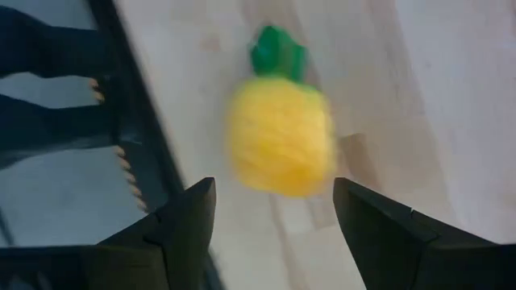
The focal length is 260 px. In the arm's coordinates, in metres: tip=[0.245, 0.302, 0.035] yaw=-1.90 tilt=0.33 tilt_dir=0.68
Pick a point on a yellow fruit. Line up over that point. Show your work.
Yellow fruit: pixel (280, 137)
Spot straight below the gripper: (287, 180)
Gap right in the image ≈ -0.004 m
Gap up in the image ≈ 0.020 m
Image right, in the arm's axes = (cos(yaw), sin(yaw)) = (cos(-1.90), sin(-1.90)) = (-0.323, -0.946)
Image up, in the arm's axes = (-sin(yaw), cos(yaw)) = (0.946, -0.323)
Move = gap right · image right + gap up · image up = -0.004 · (-0.323, -0.946) + 0.020 · (0.946, -0.323) = (0.020, -0.003) m
Target = tip + move = (0.245, 0.302) + (0.020, -0.003) = (0.265, 0.299) m
Distance to move = √(0.020² + (-0.003)²) = 0.02022 m
Lined up before the move (within 0.02 m)? 0.02022 ≥ 0.02, so no
